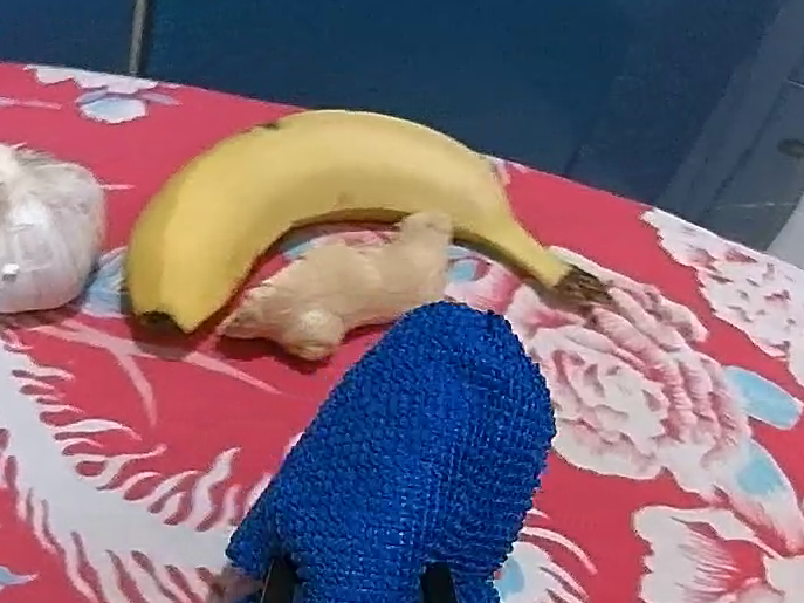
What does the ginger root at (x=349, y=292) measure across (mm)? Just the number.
29

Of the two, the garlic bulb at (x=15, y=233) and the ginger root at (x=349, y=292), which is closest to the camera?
garlic bulb

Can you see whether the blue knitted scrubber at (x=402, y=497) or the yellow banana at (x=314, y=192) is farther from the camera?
yellow banana

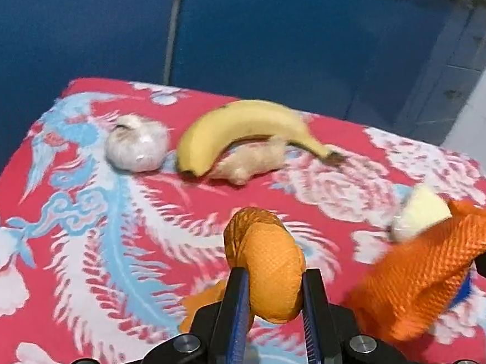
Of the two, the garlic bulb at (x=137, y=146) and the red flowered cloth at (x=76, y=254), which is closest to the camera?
red flowered cloth

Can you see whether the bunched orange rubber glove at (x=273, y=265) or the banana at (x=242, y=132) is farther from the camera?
banana

